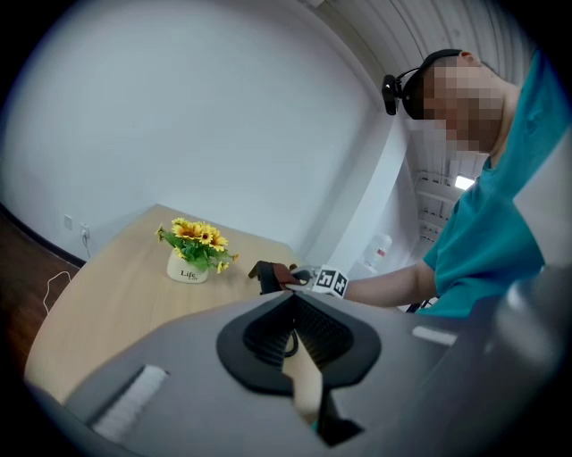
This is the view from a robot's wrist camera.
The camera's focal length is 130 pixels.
Estimate the true distance between the spot at (226, 114) and the phone located at (264, 276).
Options: 47.1 centimeters | 25.5 centimeters | 87.1 centimeters
Answer: 87.1 centimeters
What's the distance from my viewpoint to the phone located at (264, 276)?
Options: 59.6 centimeters | 83.8 centimeters | 42.4 centimeters
Answer: 42.4 centimeters
Is the spot at (349, 222) nearer to the point the photo was taken from than the spot at (396, 188)?
Options: No | Yes
Answer: Yes
